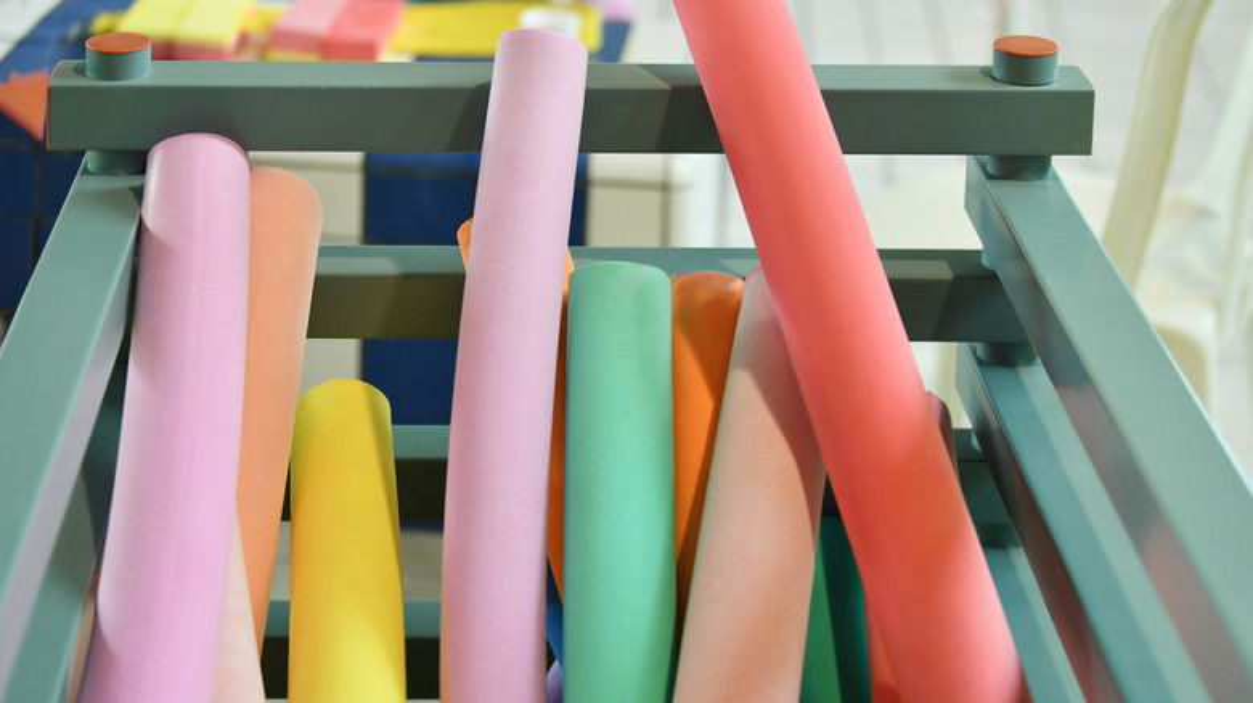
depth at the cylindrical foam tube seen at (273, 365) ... 57.9 inches
